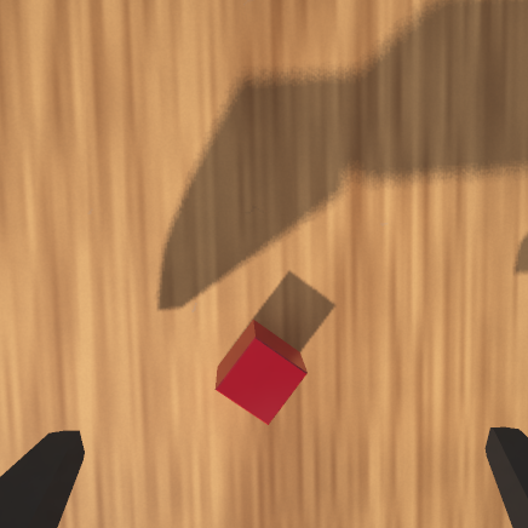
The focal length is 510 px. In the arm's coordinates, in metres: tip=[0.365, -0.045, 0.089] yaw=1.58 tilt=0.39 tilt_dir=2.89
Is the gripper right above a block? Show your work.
Block: at (260, 372)
Going straight down, the gripper lands at: (280, 402)
Offset right in the picture ≈ -0.006 m
Offset up in the picture ≈ 0.010 m
Picture right, in the arm's axes = (cos(yaw), sin(yaw)) = (cos(1.58), sin(1.58)) = (-0.009, 1.000)
Picture up, in the arm's axes = (-sin(yaw), cos(yaw)) = (-1.000, -0.009)
Move = offset right × picture right + offset up × picture up = -0.006 × (-0.009, 1.000) + 0.010 × (-1.000, -0.009) = (-0.010, -0.006) m
Target = tip + move = (0.365, -0.045) + (-0.010, -0.006) = (0.355, -0.051) m
Distance to move = √((-0.010)² + (-0.006)²) = 0.012 m
Lined up (within 0.02 m)? 0.012 < 0.02, so yes
